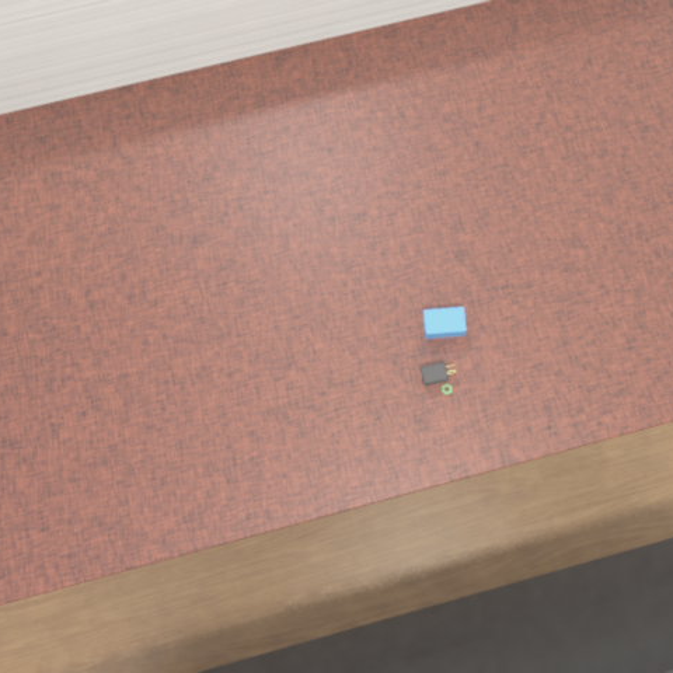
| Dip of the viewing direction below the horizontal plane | 76 degrees |
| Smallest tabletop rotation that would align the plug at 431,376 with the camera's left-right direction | 11 degrees |
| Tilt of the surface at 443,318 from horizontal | 0 degrees |
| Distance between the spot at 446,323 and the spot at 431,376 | 9.5 centimetres |
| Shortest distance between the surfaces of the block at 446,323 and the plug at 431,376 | 4.8 centimetres |
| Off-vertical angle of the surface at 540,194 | 90 degrees |
